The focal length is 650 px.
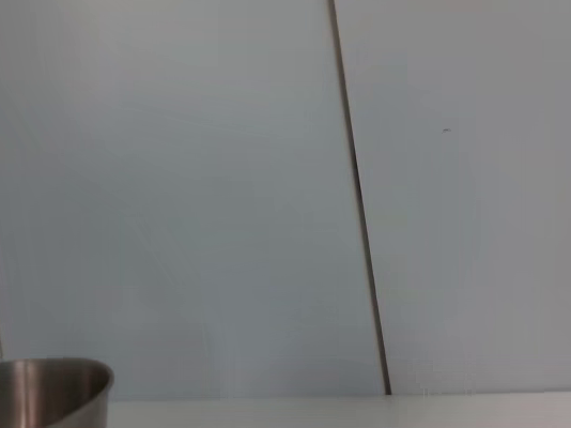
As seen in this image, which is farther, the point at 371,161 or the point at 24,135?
the point at 24,135

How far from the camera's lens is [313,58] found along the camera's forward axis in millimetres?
528

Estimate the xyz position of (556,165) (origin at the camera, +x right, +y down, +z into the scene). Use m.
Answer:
(0.197, -0.035, 0.476)

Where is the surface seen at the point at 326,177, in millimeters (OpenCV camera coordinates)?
(34, -31, 536)

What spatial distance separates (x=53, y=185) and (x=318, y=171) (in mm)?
270

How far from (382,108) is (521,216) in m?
0.13

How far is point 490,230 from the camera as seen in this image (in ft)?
1.63

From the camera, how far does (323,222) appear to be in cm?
54.2

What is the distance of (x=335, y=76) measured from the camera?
1.717 ft

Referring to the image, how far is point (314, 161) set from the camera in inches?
21.18

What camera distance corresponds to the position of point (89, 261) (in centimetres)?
62.9

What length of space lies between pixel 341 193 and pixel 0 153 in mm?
355

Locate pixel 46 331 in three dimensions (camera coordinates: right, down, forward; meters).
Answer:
(-0.241, 0.118, 0.657)

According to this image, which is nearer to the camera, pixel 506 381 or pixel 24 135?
pixel 506 381

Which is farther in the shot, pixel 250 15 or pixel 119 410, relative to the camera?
pixel 119 410

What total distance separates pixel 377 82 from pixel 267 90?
9.4 centimetres

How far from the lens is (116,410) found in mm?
613

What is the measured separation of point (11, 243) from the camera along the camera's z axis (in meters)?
0.66

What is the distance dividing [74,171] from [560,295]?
44.0 cm

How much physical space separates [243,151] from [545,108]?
0.24 m

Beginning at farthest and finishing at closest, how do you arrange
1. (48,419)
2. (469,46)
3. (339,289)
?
1. (339,289)
2. (469,46)
3. (48,419)

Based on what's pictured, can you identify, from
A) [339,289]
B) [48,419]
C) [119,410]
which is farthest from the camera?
[119,410]

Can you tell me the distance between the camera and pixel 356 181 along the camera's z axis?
1.732 ft
